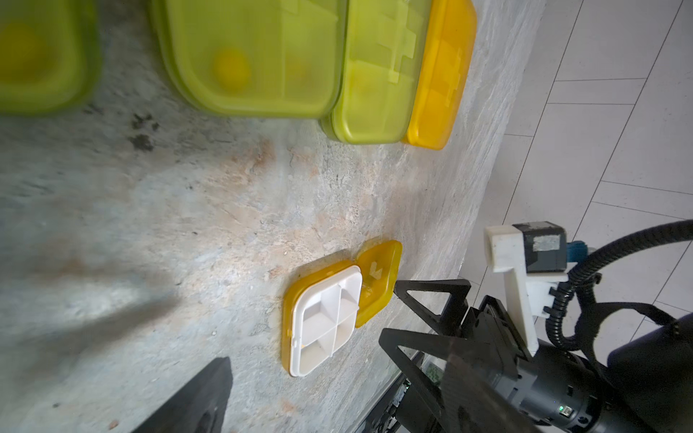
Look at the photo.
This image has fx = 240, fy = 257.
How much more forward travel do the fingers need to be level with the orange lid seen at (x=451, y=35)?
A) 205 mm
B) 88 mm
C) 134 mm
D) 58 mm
C)

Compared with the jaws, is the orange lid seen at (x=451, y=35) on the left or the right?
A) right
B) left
A)

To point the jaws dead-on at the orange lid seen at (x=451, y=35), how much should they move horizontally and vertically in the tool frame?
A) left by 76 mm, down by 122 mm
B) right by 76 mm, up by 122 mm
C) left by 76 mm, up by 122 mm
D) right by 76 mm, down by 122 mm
B)

